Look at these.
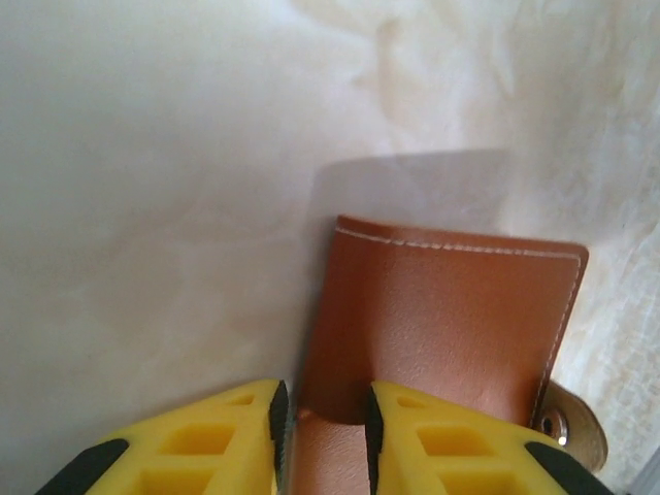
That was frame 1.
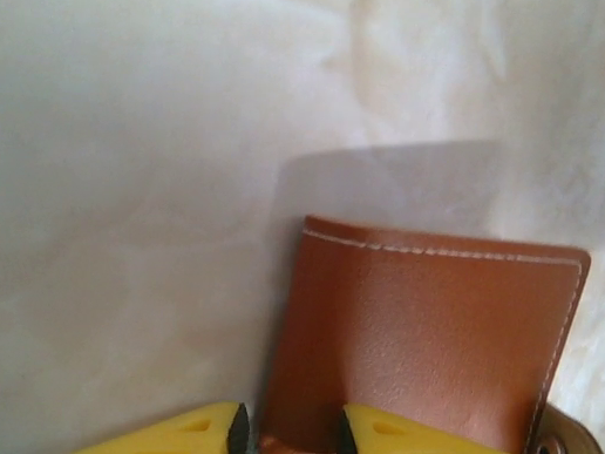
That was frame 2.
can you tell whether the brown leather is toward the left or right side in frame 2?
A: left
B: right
B
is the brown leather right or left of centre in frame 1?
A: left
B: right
B
